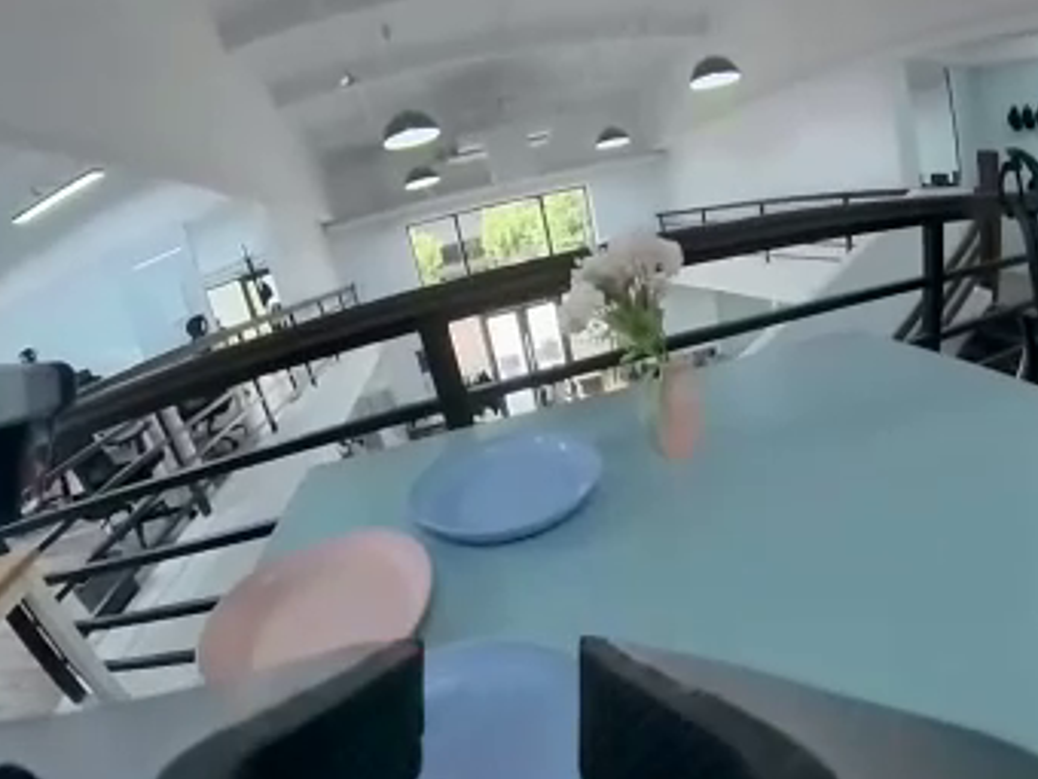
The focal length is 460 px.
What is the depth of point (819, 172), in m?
4.064
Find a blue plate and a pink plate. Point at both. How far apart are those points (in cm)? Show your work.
Blue plate: pixel (508, 490), depth: about 59.5 cm
Pink plate: pixel (358, 588), depth: about 47.9 cm
Difference across the image: about 19.2 cm
Depth difference = 59.5 - 47.9 = 11.6 cm
Straight-line distance = sqrt(difference across the image^2 + depth difference^2) = sqrt(19.2^2 + 11.6^2) = 22.4 cm
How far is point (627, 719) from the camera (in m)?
0.078
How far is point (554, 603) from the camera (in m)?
0.407
